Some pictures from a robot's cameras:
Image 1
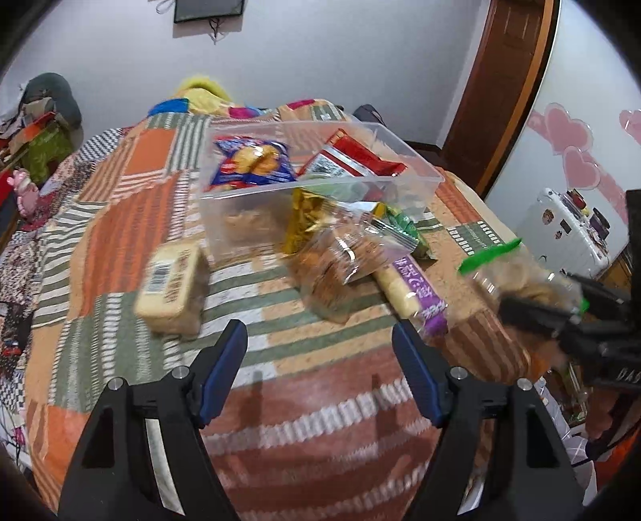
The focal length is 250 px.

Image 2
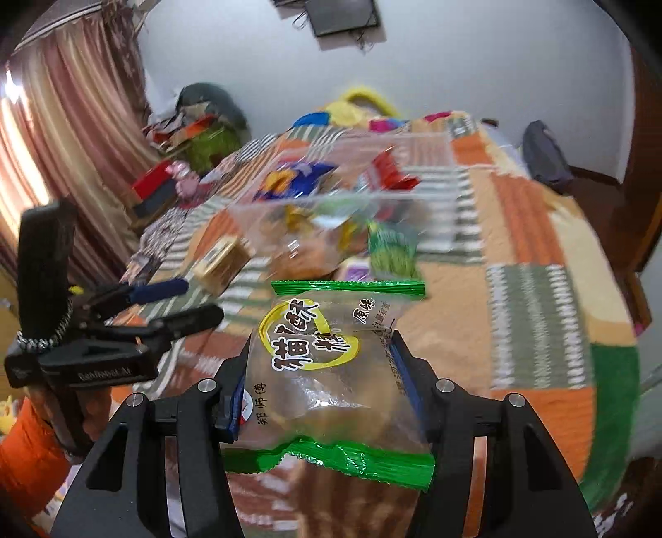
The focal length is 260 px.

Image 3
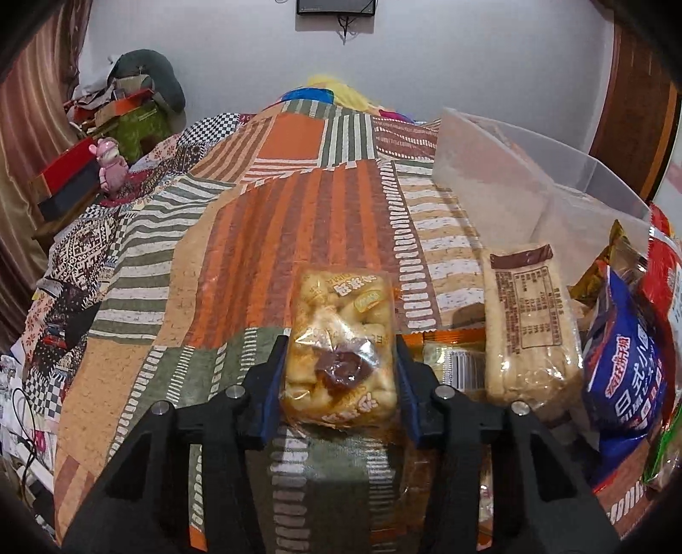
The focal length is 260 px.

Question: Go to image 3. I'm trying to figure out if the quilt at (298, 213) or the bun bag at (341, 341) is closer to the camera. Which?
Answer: bun bag

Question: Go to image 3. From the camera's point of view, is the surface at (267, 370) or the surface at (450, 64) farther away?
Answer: surface at (450, 64)

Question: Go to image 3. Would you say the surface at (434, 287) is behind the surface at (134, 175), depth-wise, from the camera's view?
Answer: nope

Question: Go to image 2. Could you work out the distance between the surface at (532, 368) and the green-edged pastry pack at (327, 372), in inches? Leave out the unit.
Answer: 6.1

